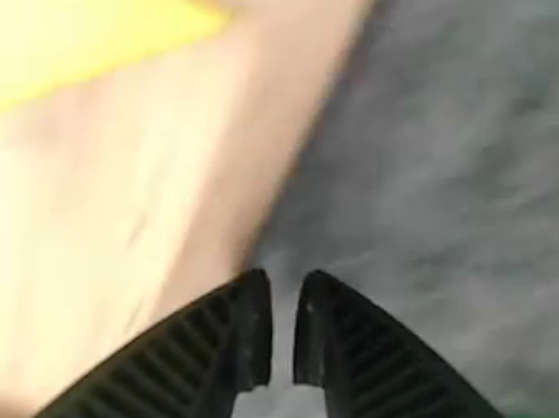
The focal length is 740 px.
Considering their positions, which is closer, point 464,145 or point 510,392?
point 464,145

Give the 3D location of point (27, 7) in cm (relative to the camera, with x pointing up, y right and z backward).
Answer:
(2.6, -3.3, -9.7)

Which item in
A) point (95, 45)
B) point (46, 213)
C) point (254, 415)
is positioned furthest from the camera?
point (254, 415)

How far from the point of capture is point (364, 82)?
4.17 inches

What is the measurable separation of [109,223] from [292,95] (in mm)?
42

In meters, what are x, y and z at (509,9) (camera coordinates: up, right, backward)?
(0.027, 0.031, -0.097)

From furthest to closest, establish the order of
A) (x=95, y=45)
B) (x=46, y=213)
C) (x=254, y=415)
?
(x=254, y=415) > (x=46, y=213) > (x=95, y=45)

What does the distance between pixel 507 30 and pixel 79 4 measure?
0.187 ft

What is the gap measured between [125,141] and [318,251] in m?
0.036

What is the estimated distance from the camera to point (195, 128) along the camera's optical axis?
0.113 metres

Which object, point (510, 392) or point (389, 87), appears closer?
point (389, 87)

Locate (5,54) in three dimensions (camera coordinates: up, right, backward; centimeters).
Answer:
(2.1, -3.7, -10.1)

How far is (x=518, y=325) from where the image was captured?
0.128 metres

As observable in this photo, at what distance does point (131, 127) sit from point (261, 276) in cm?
3.2

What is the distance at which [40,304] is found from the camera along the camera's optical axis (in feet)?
0.456

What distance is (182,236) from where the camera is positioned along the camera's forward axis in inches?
4.90

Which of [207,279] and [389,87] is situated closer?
[389,87]

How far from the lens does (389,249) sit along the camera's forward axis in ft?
0.402

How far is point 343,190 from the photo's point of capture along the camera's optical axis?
0.384ft

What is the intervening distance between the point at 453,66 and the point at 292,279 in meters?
0.047

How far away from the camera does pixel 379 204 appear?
0.118 metres

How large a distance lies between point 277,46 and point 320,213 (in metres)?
0.032

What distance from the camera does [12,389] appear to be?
0.153 metres
